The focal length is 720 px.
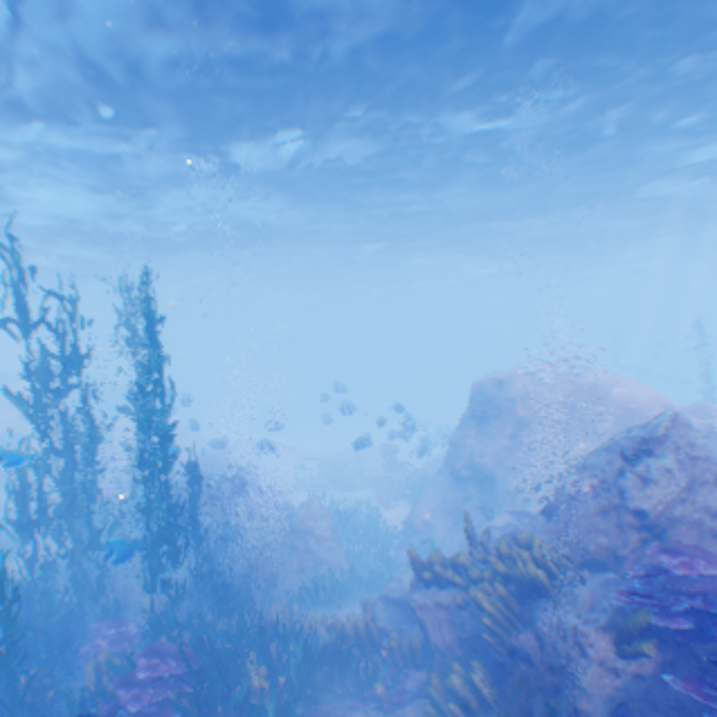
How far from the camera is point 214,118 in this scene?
20039mm

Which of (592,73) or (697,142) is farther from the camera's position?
(697,142)

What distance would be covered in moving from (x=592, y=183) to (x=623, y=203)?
4.86 metres

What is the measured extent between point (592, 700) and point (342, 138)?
59.3ft

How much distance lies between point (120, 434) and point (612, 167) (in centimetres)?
2417

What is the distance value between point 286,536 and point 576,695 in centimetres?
1308

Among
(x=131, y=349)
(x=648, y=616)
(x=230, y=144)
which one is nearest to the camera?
(x=648, y=616)

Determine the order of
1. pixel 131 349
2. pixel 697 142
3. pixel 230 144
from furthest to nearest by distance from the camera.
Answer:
pixel 697 142, pixel 230 144, pixel 131 349

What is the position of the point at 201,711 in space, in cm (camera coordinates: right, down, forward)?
(-230, 514, 980)

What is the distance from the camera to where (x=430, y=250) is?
4400 cm

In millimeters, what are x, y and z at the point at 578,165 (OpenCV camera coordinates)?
(7634, -6737, 27715)

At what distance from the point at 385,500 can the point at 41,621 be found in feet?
57.7

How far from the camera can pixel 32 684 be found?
11156 mm

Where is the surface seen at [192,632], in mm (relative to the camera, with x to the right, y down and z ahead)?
(-3239, 5310, 13130)

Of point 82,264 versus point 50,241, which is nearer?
point 50,241

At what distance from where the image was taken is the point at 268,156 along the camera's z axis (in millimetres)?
23766

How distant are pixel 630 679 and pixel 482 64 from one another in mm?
14449

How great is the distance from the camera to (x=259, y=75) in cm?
1760

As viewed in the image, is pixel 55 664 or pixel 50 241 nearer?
pixel 55 664

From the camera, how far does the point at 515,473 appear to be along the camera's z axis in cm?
1969

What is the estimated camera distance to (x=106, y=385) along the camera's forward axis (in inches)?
1795

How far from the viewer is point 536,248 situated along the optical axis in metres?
45.6

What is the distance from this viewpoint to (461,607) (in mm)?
10788
